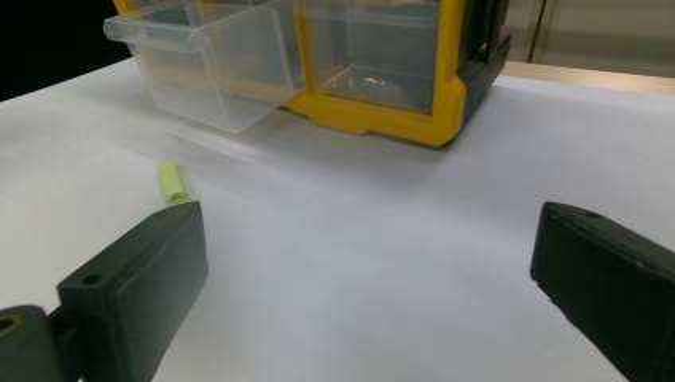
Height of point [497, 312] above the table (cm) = 0
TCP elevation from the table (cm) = 8
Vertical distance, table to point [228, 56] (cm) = 8
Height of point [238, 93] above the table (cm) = 5
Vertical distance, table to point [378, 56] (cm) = 6
